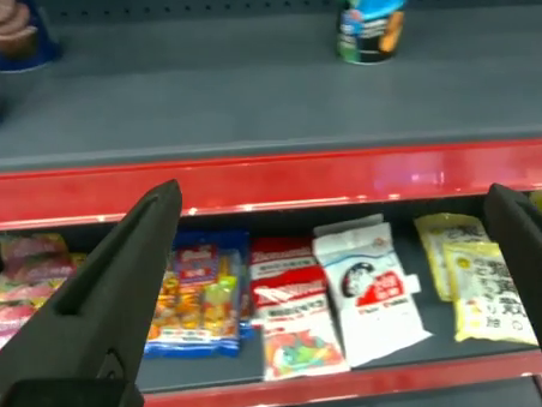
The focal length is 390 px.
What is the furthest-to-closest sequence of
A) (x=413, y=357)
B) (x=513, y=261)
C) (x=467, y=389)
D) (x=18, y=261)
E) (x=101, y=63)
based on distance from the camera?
(x=467, y=389) → (x=18, y=261) → (x=413, y=357) → (x=101, y=63) → (x=513, y=261)

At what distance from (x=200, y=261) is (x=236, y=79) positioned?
1.279 ft

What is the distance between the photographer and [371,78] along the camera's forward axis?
36.2 centimetres

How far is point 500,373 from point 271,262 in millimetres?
422

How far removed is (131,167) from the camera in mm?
288

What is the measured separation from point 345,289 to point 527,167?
1.268ft

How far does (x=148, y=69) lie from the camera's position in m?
0.410

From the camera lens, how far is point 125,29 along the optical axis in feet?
1.628

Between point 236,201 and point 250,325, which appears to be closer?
point 236,201

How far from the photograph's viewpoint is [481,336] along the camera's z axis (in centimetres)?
58.0

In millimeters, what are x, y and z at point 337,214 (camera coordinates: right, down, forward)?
(129, 21, 750)

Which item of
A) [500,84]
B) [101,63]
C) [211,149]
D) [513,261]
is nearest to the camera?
[513,261]

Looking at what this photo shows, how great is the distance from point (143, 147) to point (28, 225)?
10.0cm

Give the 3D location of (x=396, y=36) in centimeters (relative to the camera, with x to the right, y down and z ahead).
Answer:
(12.3, -16.3, 37.9)

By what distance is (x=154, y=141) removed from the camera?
30.5 cm

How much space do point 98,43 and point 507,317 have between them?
27.06 inches

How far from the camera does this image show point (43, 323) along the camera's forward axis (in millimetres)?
78

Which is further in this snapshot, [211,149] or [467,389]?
[467,389]

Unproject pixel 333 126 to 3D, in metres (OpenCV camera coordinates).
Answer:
(0.049, -0.059, 0.303)

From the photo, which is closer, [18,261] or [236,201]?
[236,201]

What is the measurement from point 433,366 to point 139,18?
634 mm

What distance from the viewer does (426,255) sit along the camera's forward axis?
0.707 m

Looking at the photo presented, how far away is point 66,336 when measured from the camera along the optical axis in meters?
0.075
